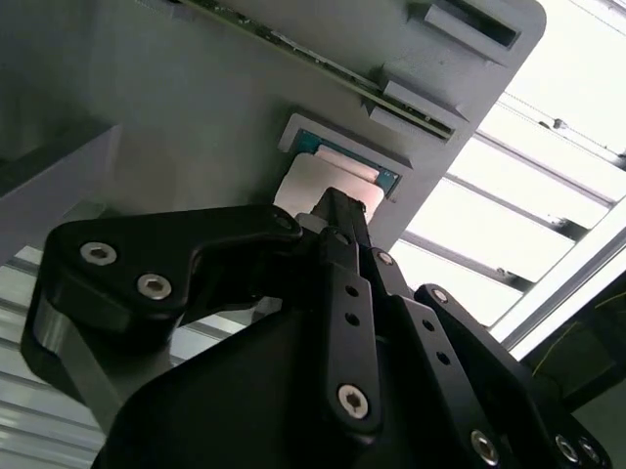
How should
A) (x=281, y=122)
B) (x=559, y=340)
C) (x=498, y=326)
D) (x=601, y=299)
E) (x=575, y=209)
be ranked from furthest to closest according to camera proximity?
(x=559, y=340) > (x=601, y=299) > (x=498, y=326) > (x=575, y=209) > (x=281, y=122)

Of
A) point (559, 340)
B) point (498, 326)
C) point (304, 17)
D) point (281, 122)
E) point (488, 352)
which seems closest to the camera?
point (488, 352)

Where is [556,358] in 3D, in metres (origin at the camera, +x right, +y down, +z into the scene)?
(0.899, 0.462, 1.407)

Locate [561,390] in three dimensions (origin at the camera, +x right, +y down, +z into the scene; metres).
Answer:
(0.987, 0.624, 1.509)

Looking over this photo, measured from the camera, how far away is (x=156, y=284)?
0.07 m

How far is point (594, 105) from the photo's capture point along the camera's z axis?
16.6cm

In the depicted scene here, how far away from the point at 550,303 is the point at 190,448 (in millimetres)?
233

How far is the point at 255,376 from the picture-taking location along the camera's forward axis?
0.224 ft

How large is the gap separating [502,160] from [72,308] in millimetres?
180

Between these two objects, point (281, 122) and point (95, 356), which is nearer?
point (95, 356)

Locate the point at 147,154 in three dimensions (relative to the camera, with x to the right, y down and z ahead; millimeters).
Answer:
(-76, -36, 179)

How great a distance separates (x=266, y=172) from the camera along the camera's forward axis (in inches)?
7.15

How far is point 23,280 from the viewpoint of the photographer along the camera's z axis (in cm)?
23.2

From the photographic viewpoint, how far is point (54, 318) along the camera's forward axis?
7.1 centimetres

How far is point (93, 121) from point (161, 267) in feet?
0.42

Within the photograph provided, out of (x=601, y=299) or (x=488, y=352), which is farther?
(x=601, y=299)

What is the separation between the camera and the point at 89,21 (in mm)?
151

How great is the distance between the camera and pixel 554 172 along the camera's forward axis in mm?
184

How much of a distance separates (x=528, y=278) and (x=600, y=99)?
3.85 inches

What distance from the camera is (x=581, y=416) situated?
1.52 m

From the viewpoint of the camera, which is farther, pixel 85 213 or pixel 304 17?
pixel 85 213

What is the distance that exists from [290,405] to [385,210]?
0.440ft

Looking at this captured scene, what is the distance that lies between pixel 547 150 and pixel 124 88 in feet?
0.63
